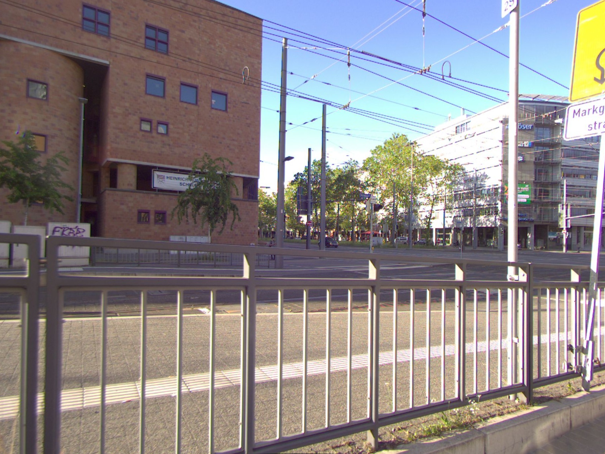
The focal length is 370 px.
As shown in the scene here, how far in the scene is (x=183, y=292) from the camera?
8.57 meters

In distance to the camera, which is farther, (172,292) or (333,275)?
(333,275)

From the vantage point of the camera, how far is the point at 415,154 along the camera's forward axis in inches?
2472

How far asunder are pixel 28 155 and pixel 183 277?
47.7ft

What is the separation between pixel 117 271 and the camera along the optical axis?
10220 mm

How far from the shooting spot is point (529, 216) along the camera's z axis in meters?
63.7

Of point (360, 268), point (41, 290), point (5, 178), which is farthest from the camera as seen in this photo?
point (5, 178)

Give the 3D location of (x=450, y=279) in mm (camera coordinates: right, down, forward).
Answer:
(4826, 1640, 12132)

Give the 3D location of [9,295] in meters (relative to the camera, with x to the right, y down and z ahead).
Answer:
(-6.01, 1.35, 7.60)

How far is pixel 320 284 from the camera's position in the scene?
33.6 ft

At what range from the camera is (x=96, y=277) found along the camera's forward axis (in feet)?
32.5

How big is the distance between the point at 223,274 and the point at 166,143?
20.0 meters

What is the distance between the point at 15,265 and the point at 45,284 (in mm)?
2929

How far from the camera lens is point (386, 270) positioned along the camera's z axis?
15153 mm

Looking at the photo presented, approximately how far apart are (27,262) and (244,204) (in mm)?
21535

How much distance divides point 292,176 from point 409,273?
58.2 meters

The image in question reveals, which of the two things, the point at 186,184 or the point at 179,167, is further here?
the point at 179,167

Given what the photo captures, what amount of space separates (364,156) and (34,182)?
5940 centimetres

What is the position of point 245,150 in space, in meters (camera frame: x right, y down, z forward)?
(-4.98, -6.38, 32.55)

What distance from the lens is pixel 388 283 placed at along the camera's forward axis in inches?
423

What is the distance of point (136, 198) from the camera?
27532 millimetres

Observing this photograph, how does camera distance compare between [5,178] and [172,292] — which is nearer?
[172,292]

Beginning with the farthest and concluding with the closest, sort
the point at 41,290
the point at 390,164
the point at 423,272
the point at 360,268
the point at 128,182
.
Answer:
the point at 390,164 > the point at 128,182 > the point at 360,268 > the point at 423,272 > the point at 41,290
